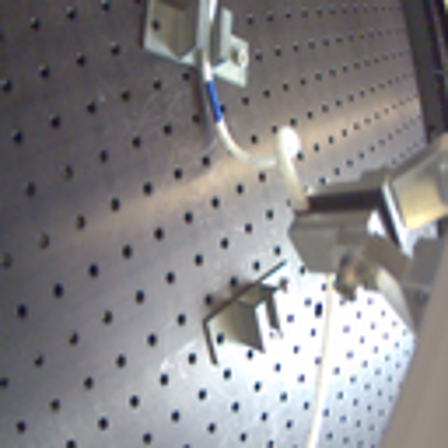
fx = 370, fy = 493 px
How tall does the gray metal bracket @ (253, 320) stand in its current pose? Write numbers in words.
three centimetres
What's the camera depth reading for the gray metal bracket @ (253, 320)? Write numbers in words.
twenty-seven centimetres
